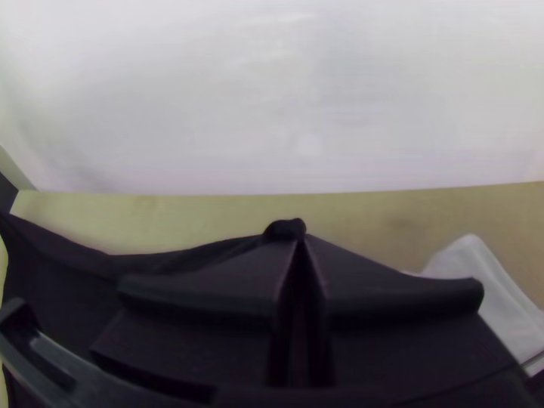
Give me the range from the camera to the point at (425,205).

23.1 cm.

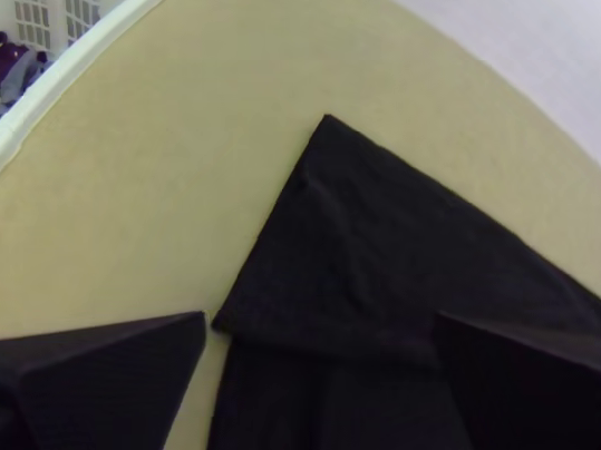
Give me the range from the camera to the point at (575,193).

37.3 cm.

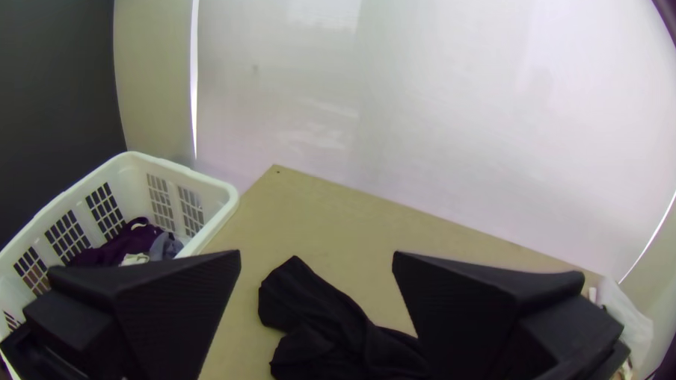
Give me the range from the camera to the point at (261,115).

65.0 cm.

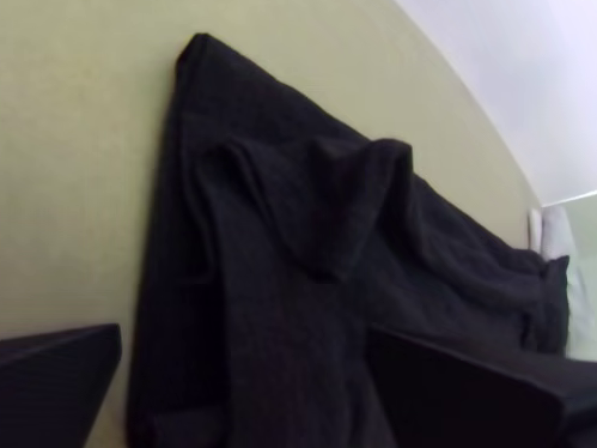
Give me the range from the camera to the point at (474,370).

6.6 cm.

